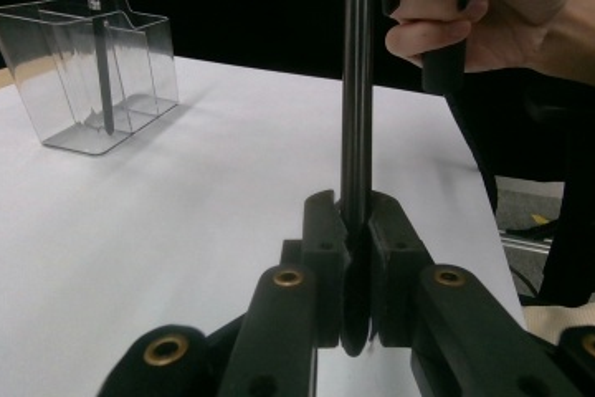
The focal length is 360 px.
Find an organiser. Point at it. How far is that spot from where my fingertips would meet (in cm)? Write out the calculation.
Where the fingertips would meet: at (345, 222), depth ≈ 11.4 cm
Organiser: at (86, 48), depth ≈ 25.3 cm
Ahead = object depth − fingertip depth = 25.3 − 11.4 = 13.9 cm
Right of the fingertips ≈ -17.2 cm
Down from the fingertips ≈ -11.4 cm
Distance = √(ahead² + right² + down²) = √(13.9² + (-17.2)² + (-11.4)²) = 24.9 cm
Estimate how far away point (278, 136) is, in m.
0.349
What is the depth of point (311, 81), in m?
0.480
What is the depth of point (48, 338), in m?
0.166
